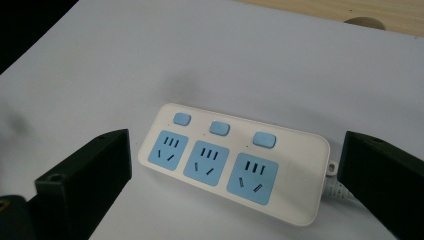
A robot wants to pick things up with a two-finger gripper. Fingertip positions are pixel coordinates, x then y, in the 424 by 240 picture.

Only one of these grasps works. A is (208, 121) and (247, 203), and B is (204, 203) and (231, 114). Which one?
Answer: B

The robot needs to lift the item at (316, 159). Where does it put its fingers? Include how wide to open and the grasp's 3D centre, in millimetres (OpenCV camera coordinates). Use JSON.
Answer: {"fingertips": [[208, 204], [241, 116]], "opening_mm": 90, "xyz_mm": [14, 35, 207]}

